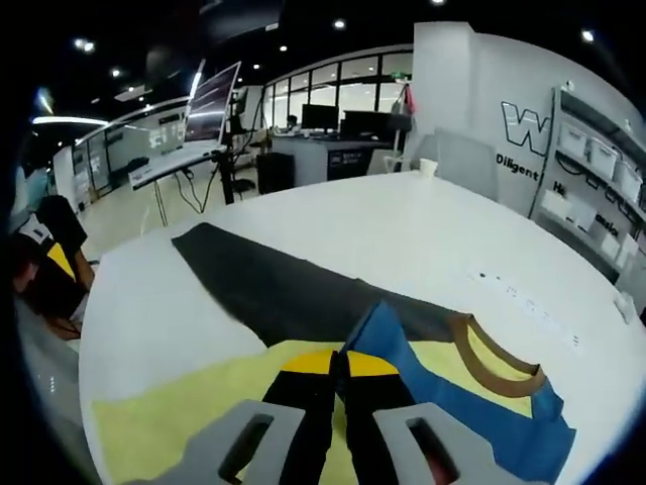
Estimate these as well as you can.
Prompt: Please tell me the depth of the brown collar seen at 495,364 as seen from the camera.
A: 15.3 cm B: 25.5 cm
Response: A

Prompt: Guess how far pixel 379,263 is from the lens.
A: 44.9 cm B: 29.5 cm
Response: B

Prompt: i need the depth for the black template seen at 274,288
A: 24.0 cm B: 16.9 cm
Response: A

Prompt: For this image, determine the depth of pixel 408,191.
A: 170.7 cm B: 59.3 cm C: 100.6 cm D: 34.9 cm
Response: B

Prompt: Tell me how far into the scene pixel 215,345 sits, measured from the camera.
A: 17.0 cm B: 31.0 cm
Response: A

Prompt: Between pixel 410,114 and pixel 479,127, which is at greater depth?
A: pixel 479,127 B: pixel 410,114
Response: B

